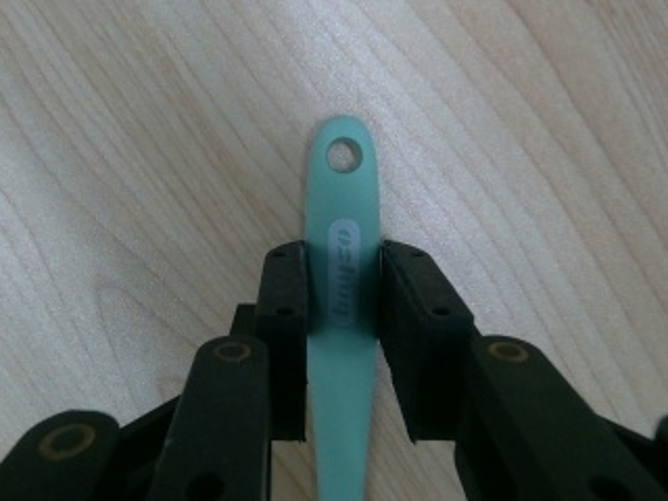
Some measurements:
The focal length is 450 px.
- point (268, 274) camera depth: 8 centimetres.
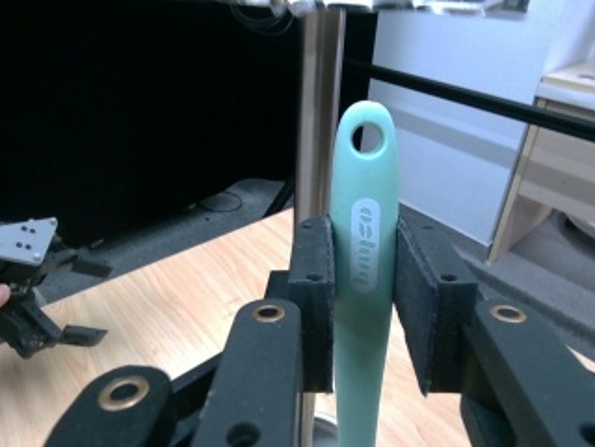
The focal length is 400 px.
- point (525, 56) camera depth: 124 centimetres.
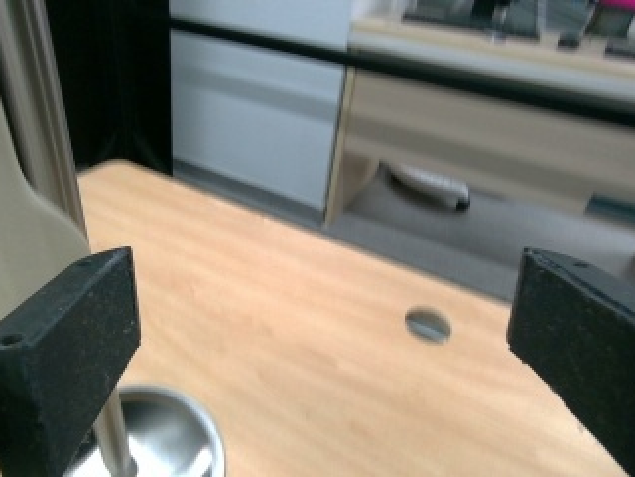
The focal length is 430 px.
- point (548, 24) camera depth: 168 centimetres.
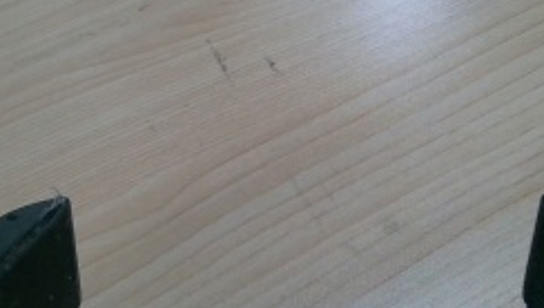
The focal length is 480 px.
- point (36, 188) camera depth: 21 centimetres.
